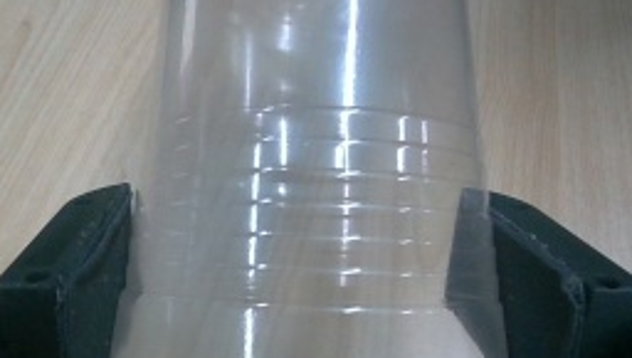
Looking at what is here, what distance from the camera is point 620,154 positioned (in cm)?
23.6

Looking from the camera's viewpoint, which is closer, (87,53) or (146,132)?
(146,132)

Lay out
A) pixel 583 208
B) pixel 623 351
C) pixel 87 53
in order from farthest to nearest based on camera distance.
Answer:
pixel 87 53, pixel 583 208, pixel 623 351

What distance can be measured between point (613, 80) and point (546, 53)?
0.030 m

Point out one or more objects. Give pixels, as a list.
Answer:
- clear plastic cup [314,218]

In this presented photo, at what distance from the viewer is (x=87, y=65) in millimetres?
260

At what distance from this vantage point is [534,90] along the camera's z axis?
25.6cm

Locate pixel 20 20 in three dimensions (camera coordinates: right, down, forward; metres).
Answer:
(-0.163, -0.088, 0.280)

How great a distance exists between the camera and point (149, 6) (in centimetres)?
28.7

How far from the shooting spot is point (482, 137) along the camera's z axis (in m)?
0.239

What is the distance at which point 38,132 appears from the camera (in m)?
0.234

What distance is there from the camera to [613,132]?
24.3 cm

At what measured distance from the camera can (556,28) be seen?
11.03 inches

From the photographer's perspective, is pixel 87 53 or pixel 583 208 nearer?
pixel 583 208

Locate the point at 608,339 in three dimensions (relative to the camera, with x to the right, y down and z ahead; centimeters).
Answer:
(3.2, 1.8, 6.3)

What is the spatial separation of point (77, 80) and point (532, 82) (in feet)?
0.703

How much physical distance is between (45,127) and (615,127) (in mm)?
251
